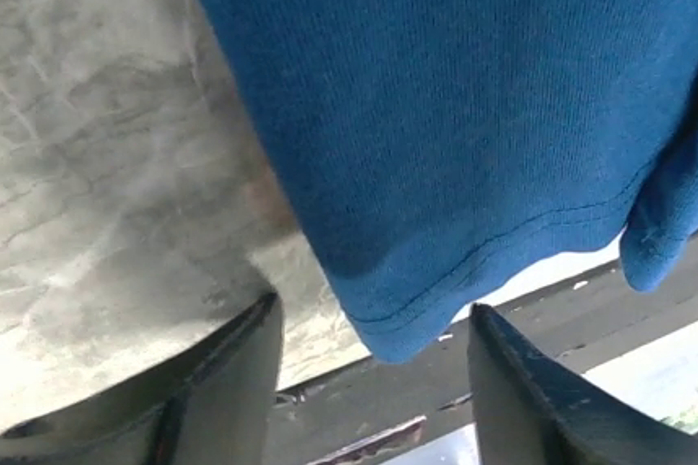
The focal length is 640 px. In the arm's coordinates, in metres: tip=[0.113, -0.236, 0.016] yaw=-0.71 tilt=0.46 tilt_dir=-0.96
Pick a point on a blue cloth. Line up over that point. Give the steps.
Blue cloth: at (506, 54)
Spot straight below the gripper: (372, 313)
Gap right in the image ≈ 0.026 m
Gap up in the image ≈ 0.068 m
Image right, in the arm's axes = (cos(yaw), sin(yaw)) = (cos(-0.71), sin(-0.71)) = (0.758, -0.652)
Image up, in the arm's axes = (-sin(yaw), cos(yaw)) = (0.652, 0.758)
Move = gap right · image right + gap up · image up = 0.026 · (0.758, -0.652) + 0.068 · (0.652, 0.758) = (0.064, 0.035) m
Target = tip + move = (0.113, -0.236) + (0.064, 0.035) = (0.177, -0.201) m
Distance to move = √(0.064² + 0.035²) = 0.073 m
Lined up to begin with (within 0.02 m)? 0.073 ≥ 0.02, so no
